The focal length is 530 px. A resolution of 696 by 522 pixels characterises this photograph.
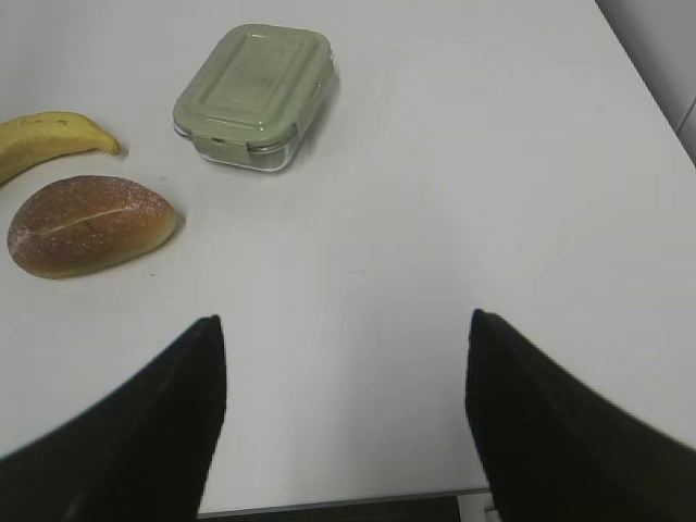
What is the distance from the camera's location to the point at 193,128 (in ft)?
1.339

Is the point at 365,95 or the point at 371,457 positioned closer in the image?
the point at 371,457

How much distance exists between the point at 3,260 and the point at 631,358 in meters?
0.454

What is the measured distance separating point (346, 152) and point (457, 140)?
0.321 ft

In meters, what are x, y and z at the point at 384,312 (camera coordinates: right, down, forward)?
(0.024, 0.050, 0.375)

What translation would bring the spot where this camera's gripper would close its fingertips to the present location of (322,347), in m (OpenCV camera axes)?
(-0.018, 0.047, 0.241)

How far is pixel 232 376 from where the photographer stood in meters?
0.352

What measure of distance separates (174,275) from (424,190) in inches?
8.14

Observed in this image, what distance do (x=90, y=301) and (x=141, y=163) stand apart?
0.443ft

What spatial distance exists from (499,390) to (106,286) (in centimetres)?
36.0

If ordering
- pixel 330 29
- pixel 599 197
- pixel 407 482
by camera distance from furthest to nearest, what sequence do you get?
pixel 330 29 > pixel 599 197 > pixel 407 482

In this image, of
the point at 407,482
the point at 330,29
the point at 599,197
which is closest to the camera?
the point at 407,482

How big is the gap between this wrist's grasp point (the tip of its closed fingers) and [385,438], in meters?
0.228

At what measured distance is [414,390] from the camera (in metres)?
0.343

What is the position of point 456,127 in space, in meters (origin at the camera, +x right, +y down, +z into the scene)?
(0.094, -0.101, 0.477)

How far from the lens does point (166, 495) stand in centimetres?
8.5

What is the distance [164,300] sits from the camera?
386 mm

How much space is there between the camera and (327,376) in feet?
1.147

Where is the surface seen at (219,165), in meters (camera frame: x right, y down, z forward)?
(-0.113, -0.065, 0.460)

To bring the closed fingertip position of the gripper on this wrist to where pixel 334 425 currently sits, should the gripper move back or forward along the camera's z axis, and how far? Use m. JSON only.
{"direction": "forward", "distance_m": 0.211}

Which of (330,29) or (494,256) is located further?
(330,29)

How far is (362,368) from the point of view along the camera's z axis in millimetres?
352

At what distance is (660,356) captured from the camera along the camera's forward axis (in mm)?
350

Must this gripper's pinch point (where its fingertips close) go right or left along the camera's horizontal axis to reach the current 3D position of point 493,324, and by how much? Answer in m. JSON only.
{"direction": "right", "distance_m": 0.031}

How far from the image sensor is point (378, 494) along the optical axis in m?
0.309

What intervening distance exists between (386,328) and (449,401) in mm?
63
